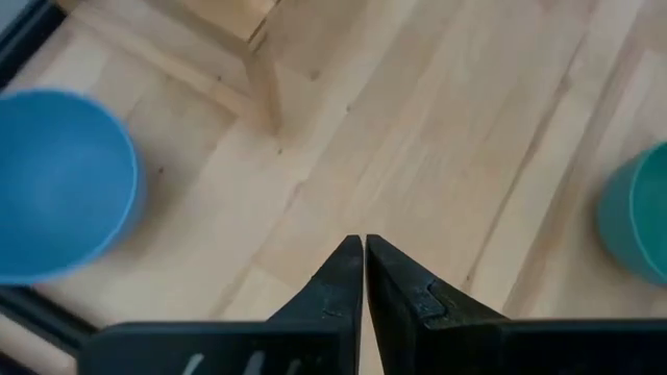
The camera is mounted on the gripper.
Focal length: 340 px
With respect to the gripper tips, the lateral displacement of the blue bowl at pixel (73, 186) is 0.257 m left.
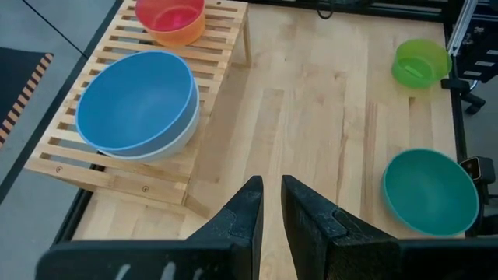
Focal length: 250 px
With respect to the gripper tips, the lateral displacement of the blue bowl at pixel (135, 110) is 0.175 m left.
